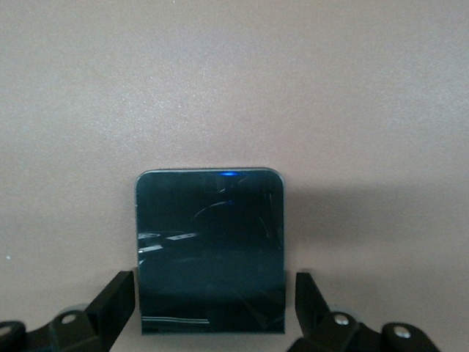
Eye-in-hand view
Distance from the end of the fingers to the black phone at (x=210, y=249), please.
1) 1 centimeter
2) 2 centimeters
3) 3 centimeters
3

